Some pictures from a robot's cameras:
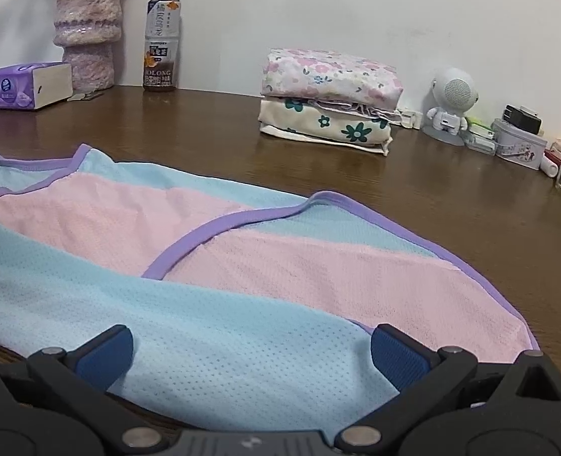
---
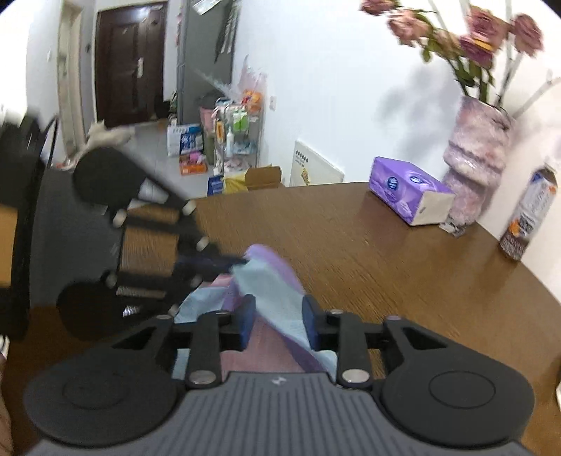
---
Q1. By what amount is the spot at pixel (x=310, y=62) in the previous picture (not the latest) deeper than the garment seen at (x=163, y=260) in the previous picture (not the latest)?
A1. 7.7 inches

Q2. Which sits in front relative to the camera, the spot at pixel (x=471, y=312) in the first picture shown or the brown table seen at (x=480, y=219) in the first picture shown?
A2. the spot at pixel (x=471, y=312) in the first picture shown

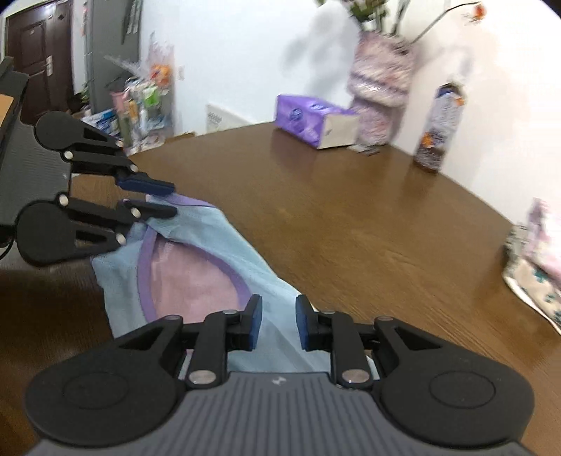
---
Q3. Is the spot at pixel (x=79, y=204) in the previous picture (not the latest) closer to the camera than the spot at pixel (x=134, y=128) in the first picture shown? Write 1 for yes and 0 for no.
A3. 1

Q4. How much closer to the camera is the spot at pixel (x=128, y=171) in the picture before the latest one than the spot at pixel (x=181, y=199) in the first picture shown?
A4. 5.3 inches

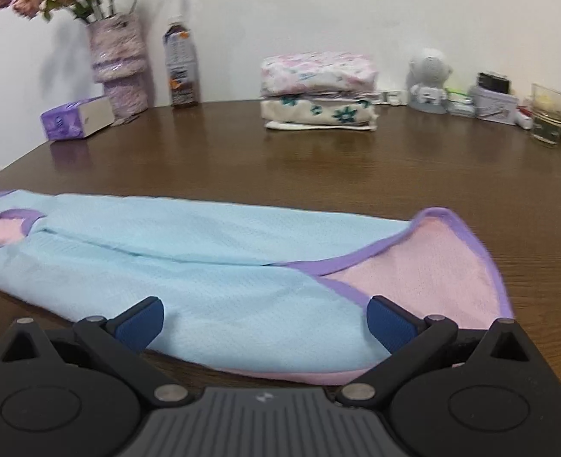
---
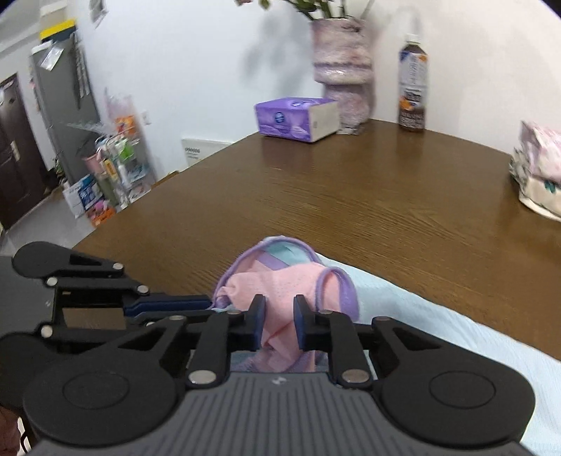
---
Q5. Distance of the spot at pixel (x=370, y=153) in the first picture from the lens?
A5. 18.3 inches

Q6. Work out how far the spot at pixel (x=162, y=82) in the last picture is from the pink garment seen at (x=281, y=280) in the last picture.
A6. 51.0 inches

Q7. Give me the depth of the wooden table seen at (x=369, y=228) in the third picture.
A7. 11.5 inches

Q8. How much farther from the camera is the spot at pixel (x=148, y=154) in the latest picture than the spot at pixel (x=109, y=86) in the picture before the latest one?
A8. 37.8 inches

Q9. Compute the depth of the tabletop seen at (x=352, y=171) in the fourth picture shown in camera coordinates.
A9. 13.2 inches

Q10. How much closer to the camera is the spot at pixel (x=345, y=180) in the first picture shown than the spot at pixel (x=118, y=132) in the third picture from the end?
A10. 63.5 inches

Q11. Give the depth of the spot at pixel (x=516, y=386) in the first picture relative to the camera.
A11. 2.6 inches

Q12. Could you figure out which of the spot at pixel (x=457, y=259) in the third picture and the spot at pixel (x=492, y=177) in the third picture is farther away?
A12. the spot at pixel (x=492, y=177) in the third picture

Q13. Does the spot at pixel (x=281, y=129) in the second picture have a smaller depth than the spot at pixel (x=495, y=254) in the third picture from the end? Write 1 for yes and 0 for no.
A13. 0

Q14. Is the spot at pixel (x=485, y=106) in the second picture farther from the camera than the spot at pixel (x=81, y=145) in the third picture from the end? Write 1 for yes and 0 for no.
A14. 1

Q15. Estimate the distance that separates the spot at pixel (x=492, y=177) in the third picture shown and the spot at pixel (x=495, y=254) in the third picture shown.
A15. 8.6 inches

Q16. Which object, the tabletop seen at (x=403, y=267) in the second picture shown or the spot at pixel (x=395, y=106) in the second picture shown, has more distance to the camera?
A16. the spot at pixel (x=395, y=106) in the second picture shown

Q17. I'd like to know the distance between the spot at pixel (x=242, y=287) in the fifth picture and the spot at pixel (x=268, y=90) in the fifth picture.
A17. 29.4 inches

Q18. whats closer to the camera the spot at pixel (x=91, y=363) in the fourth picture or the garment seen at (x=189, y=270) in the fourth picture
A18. the spot at pixel (x=91, y=363) in the fourth picture

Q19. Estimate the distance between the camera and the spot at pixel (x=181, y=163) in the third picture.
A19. 14.0 inches

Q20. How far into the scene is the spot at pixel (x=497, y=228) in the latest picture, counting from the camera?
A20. 8.8 inches

